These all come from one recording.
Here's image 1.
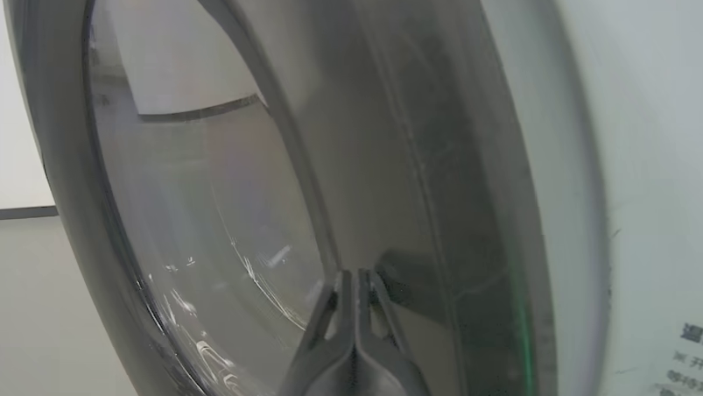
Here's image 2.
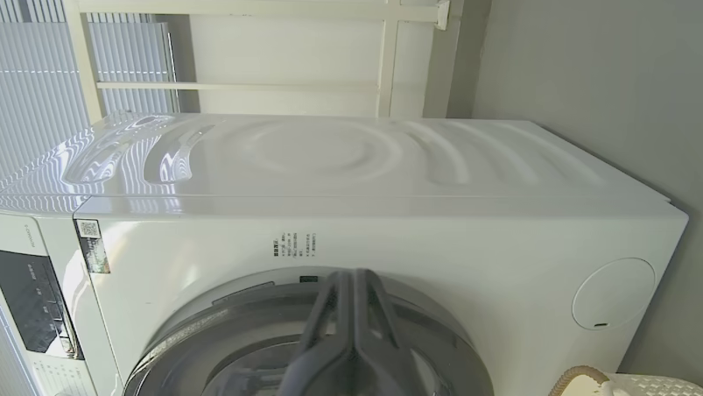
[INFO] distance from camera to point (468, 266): 449mm
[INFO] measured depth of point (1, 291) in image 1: 941mm
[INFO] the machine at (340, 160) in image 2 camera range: 528mm
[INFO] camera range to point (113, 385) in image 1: 687mm
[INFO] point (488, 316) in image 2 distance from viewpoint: 486mm
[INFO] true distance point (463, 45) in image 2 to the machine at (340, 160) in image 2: 489mm
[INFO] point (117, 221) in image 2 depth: 402mm
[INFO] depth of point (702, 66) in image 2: 456mm
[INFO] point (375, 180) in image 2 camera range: 485mm
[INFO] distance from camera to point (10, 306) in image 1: 886mm
